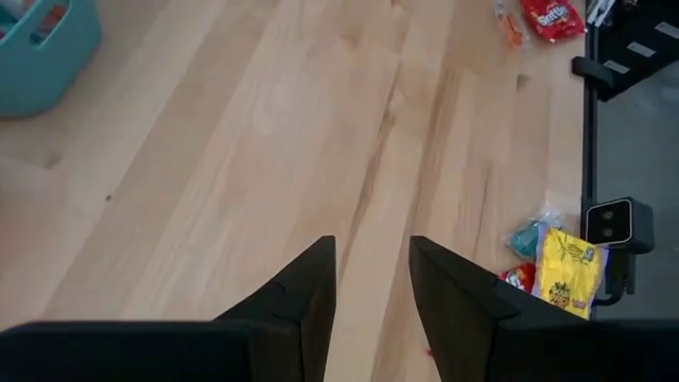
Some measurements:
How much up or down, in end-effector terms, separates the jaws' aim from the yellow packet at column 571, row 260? Down: 107 mm.
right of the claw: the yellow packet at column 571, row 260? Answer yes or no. Yes.
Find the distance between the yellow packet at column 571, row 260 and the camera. About 310 mm.
